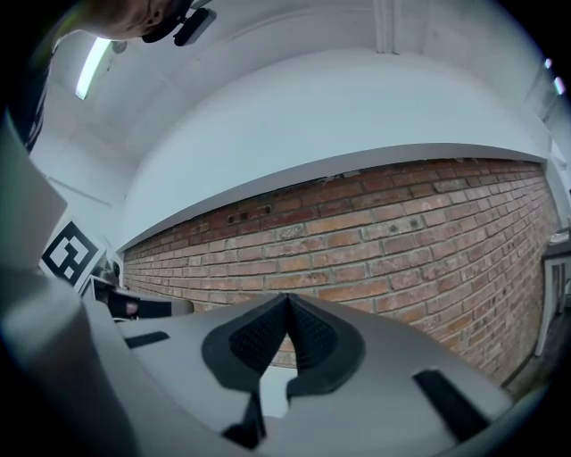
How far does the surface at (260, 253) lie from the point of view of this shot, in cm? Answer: 52.4 centimetres
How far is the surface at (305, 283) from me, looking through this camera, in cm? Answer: 44.2 centimetres
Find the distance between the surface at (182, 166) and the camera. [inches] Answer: 26.9 inches
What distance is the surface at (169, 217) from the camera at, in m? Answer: 0.595 metres
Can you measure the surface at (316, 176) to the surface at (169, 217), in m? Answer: 0.765 metres
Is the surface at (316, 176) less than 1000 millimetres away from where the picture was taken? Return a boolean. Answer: True
